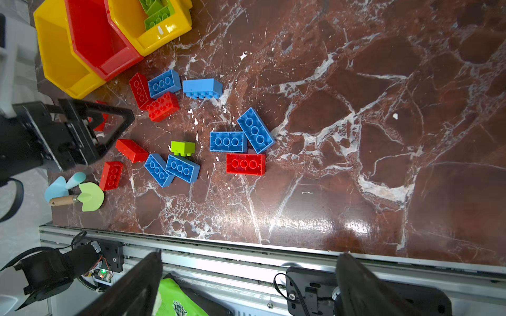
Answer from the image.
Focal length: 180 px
<question>Would turning the camera right swing it away from or toward the long green brick at <166, 11>?</question>
<answer>away from</answer>
<question>In the picture, is moving to the long green brick at <166, 11> from the centre a move towards or away from the left edge?</question>
<answer>towards</answer>
